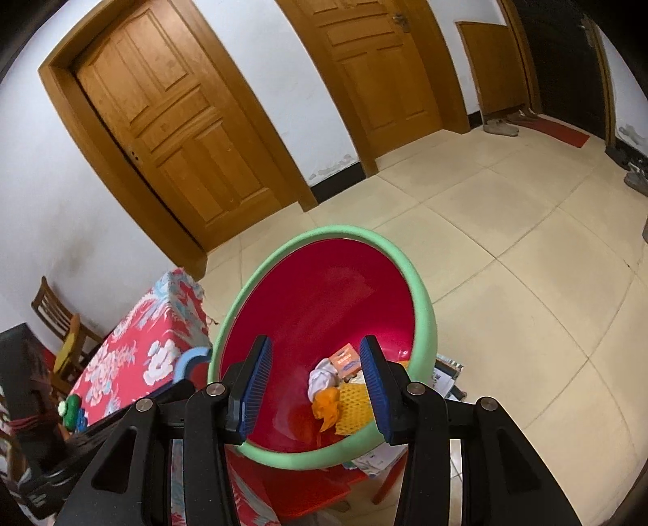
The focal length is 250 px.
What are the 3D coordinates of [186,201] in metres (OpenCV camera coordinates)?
(-0.889, -0.513, 1.477)

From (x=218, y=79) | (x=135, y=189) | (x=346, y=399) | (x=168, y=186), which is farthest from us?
(x=168, y=186)

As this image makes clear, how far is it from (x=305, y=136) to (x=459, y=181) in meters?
0.86

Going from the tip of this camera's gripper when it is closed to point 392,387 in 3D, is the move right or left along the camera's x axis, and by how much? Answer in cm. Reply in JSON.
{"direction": "right", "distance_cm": 2.4}

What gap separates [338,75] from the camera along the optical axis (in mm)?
1029

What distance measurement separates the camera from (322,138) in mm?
1246

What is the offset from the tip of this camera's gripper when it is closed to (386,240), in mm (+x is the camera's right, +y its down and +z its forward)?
(61, -70, 94)

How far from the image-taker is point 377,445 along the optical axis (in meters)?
0.14

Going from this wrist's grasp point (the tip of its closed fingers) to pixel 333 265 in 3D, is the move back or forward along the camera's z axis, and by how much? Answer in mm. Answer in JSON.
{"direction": "forward", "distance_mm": 179}

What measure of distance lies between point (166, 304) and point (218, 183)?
1.36 m

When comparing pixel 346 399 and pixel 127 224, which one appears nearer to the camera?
pixel 346 399

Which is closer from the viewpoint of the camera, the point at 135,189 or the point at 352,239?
the point at 352,239

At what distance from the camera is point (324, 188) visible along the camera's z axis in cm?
144.0

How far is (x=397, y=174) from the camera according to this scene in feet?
4.45

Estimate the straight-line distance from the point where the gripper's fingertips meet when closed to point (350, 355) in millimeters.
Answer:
296

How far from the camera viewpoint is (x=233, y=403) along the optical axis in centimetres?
7.2

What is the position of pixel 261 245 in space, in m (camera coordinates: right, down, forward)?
(-0.344, -0.190, 1.475)

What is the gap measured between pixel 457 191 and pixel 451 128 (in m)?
0.90

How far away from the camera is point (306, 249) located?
298 mm

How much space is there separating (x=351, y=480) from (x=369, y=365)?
0.33 meters

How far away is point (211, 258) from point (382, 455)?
1680 mm

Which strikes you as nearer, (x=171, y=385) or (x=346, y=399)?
(x=171, y=385)

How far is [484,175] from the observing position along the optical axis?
1.03 metres

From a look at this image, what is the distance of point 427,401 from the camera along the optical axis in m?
0.07

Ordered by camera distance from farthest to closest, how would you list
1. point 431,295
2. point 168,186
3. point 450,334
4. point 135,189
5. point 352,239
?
1. point 168,186
2. point 135,189
3. point 431,295
4. point 450,334
5. point 352,239

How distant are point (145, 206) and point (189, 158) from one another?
41.1 centimetres

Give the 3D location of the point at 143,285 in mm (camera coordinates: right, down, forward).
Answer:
(-1225, 59, 1455)
